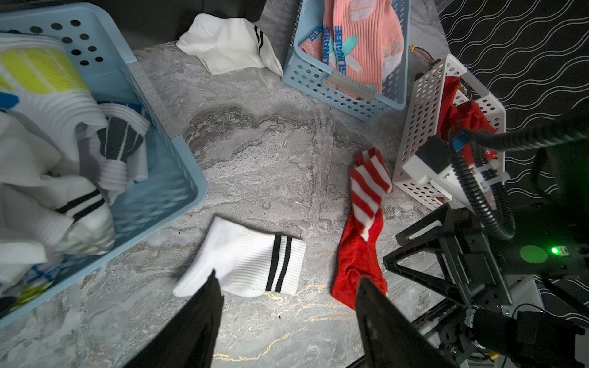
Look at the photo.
For the white basket located at (420, 129) to come early in a sideways sweep across the picture, which side should the sweep start on, left or right? Answer: right
Would moving the gripper rightward in the image take it from the red sock located at (359, 265) toward the white sock located at (246, 254)? Answer: no
If the camera turned toward the white basket located at (420, 129) and badly overshot, from which edge of the view would the white basket located at (420, 129) leave, left or right? Answer: left
